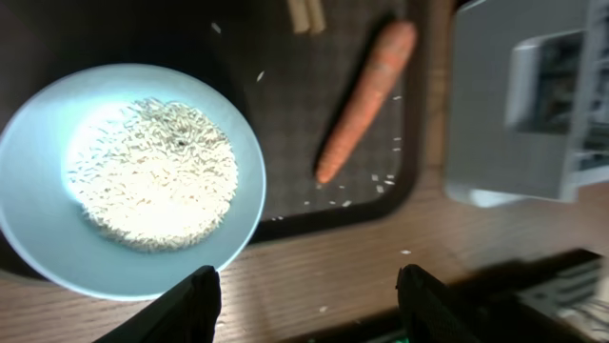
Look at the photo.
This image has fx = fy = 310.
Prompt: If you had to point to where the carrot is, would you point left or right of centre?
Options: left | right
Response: right

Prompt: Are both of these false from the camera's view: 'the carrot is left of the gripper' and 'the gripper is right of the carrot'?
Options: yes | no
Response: yes

